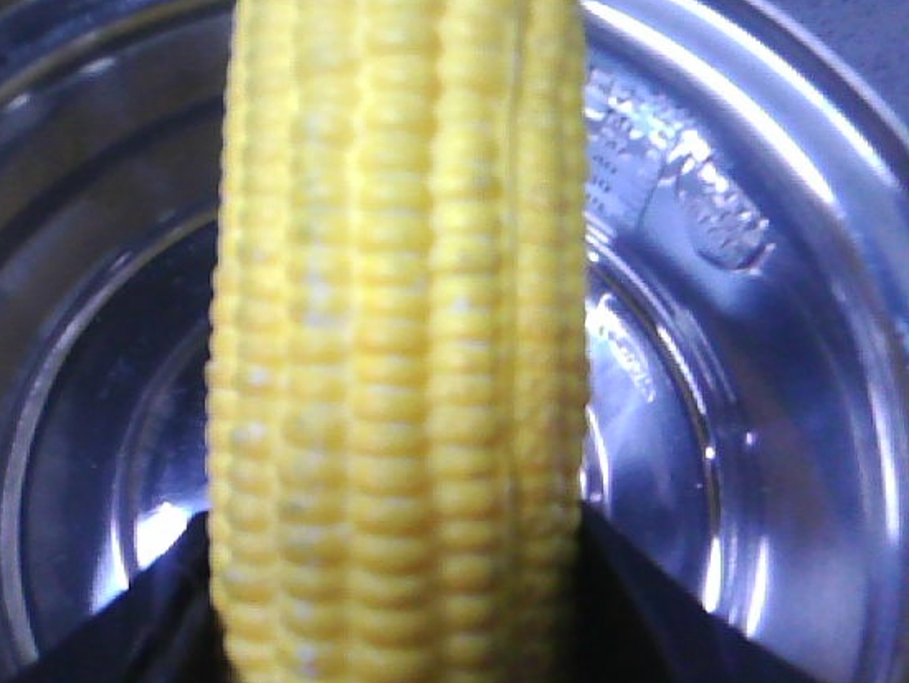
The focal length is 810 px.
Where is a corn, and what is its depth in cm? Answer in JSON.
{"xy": [397, 369], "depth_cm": 7.7}
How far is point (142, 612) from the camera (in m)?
0.08
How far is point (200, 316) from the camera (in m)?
0.22
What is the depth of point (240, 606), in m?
0.08
